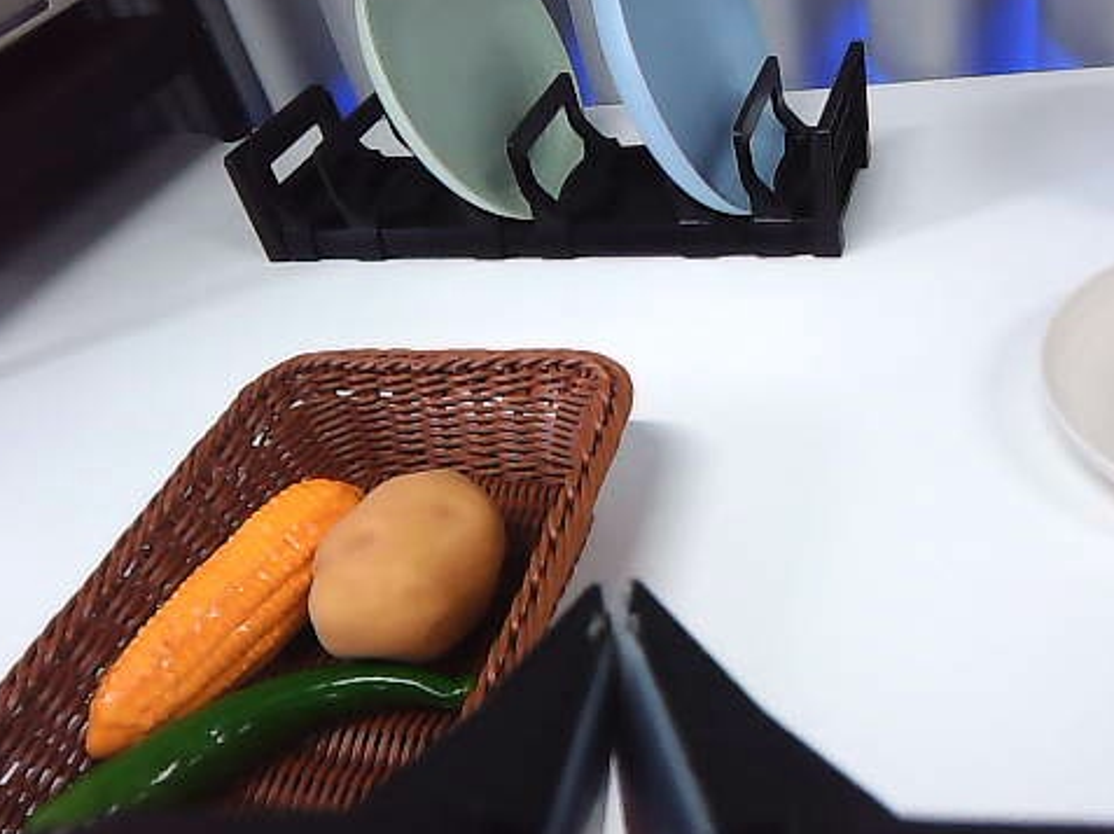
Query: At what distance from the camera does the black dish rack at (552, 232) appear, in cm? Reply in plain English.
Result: The camera sees the black dish rack at (552, 232) at a depth of 65.8 cm.
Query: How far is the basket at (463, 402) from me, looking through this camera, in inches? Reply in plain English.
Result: Relative to the camera, the basket at (463, 402) sits at a depth of 19.2 in.
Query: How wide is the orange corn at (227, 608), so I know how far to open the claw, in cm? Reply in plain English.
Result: In reality, the orange corn at (227, 608) is 4.5 cm wide.
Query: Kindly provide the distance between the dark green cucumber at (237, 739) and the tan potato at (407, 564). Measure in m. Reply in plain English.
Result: A straight line from the dark green cucumber at (237, 739) to the tan potato at (407, 564) would be 0.082 m long.
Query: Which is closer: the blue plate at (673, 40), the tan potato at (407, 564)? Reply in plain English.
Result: Comparing how far the blue plate at (673, 40) and the tan potato at (407, 564) are from the camera, the nearer is the tan potato.
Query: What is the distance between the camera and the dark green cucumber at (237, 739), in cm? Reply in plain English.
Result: From the lens, the dark green cucumber at (237, 739) is about 36.5 cm away.
